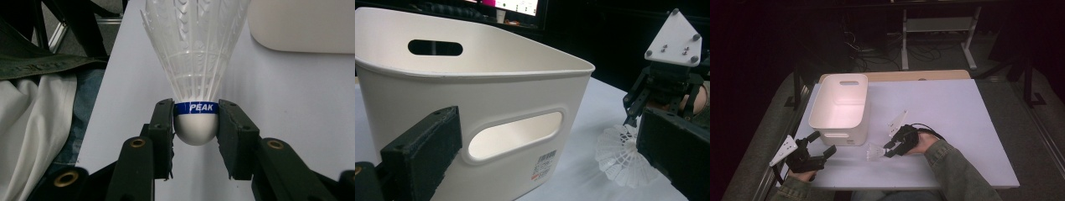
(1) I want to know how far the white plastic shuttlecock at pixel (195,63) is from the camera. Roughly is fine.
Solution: Approx. 0.09 m
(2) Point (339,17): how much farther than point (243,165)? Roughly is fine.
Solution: Approx. 0.05 m
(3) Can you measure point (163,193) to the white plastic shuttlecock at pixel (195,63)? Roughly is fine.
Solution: Approx. 0.10 m
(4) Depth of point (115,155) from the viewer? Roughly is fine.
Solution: Approx. 0.15 m
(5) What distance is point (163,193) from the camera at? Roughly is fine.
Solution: Approx. 0.13 m
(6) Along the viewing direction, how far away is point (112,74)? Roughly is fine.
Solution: Approx. 0.19 m
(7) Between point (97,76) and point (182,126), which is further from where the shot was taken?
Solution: Point (97,76)
